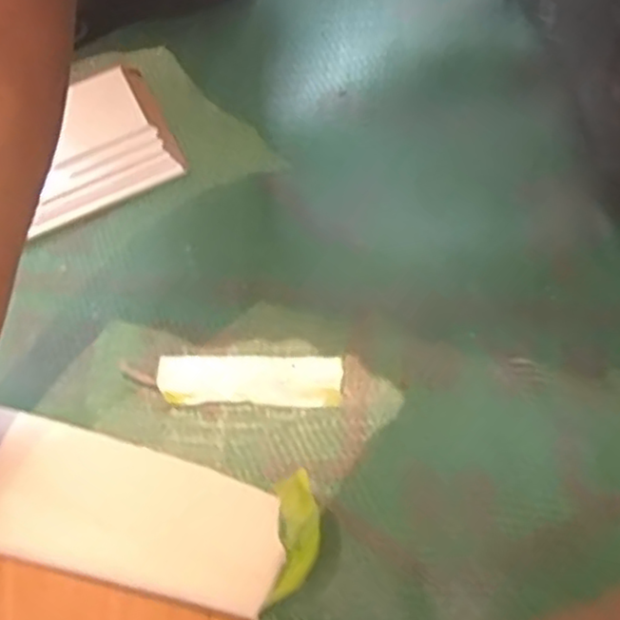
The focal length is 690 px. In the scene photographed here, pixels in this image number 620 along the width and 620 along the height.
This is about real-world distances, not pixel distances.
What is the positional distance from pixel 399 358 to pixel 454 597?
13.7cm

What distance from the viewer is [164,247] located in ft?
1.48

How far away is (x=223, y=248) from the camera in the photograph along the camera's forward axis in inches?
17.85

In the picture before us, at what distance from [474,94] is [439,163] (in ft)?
0.18

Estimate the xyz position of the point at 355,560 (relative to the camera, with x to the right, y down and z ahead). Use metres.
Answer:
(0.024, 0.133, 0.365)

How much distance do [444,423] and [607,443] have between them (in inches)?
3.58

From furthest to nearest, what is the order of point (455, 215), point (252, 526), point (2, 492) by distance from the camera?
point (455, 215) > point (2, 492) > point (252, 526)

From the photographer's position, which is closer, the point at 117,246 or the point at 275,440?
the point at 275,440

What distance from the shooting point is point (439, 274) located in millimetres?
440

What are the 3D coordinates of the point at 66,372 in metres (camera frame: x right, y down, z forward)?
(-0.148, 0.038, 0.420)

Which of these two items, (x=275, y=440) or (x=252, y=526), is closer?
(x=252, y=526)

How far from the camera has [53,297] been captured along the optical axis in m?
0.44

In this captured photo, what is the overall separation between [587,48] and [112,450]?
14.73 inches

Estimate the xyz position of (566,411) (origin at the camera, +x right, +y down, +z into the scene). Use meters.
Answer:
(0.149, 0.059, 0.398)

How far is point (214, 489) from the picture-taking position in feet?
1.17

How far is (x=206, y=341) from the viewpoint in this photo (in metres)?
0.42

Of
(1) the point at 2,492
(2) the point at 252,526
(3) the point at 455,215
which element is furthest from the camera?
(3) the point at 455,215

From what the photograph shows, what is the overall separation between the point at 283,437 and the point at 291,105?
0.773 feet

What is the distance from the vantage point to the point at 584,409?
397 mm

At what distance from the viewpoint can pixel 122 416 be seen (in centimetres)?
40.9

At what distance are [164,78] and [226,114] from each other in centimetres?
5.9

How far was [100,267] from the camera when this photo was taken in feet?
1.48

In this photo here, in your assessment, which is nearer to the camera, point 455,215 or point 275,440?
point 275,440
